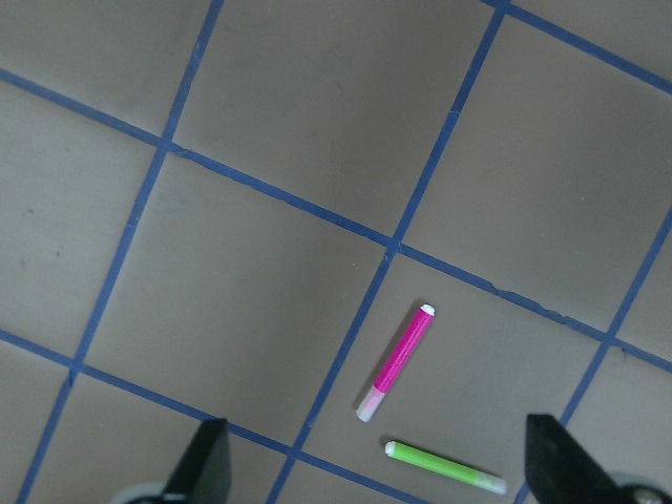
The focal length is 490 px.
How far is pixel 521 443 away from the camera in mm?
507

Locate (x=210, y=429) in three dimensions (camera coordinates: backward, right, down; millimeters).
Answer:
(-137, -36, 50)

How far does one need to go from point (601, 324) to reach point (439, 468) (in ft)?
0.720

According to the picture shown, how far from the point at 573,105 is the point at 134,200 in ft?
1.388

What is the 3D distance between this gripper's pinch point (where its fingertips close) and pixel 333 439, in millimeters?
371

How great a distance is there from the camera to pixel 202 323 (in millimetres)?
485

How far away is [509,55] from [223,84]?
265 mm

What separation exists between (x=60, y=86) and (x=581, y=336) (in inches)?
21.87

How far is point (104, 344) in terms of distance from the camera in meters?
0.488

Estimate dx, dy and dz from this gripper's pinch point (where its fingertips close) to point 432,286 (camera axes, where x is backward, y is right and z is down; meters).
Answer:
(-0.321, 0.081, -0.024)

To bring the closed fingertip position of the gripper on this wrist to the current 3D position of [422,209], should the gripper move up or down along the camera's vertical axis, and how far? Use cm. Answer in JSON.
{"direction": "up", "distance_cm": 9.9}

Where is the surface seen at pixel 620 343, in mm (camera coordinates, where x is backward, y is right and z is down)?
(-491, 284, 93)

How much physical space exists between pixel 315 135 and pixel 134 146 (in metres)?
0.170

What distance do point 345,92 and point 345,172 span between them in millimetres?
73

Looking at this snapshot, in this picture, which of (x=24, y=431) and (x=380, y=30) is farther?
(x=24, y=431)

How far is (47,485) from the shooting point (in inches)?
20.11

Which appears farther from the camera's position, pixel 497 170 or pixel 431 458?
pixel 431 458

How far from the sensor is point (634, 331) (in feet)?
1.606

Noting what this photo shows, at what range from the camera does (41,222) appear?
18.45 inches

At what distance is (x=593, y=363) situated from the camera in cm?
49.5

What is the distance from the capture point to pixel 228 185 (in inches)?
18.28

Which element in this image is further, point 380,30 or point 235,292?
point 235,292

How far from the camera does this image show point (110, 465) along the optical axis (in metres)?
0.508

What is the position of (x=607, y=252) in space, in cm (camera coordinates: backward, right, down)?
(-47.7, 26.3, 0.0)

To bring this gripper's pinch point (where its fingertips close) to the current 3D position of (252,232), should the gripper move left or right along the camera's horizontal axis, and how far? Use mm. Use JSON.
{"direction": "left", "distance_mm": 94}
